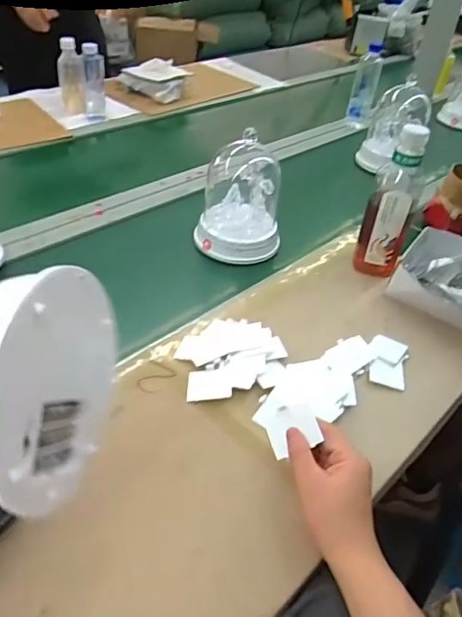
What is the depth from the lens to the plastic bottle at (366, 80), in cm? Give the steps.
Opposite edges: (376, 42), (354, 127)
Real size across the line of sight ≈ 25.1 cm
Size in the image = sqrt((376 - 354)^2 + (127 - 42)^2) = 88 px
Focal length ≈ 490 px
Depth = focal length * real size / size in the image = 490 * 25.1 / 88 = 139.8 cm
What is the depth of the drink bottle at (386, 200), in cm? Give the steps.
Opposite edges: (420, 125), (367, 274)
Real size across the line of sight ≈ 25.7 cm
Size in the image = sqrt((420 - 367)^2 + (274 - 125)^2) = 158 px
Depth = focal length * real size / size in the image = 490 * 25.7 / 158 = 79.7 cm
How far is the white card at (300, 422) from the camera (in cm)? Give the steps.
Opposite edges: (268, 438), (316, 419)
Real size across the line of sight ≈ 5.5 cm
Size in the image = sqrt((316 - 268)^2 + (438 - 419)^2) = 52 px
Depth = focal length * real size / size in the image = 490 * 5.5 / 52 = 51.8 cm
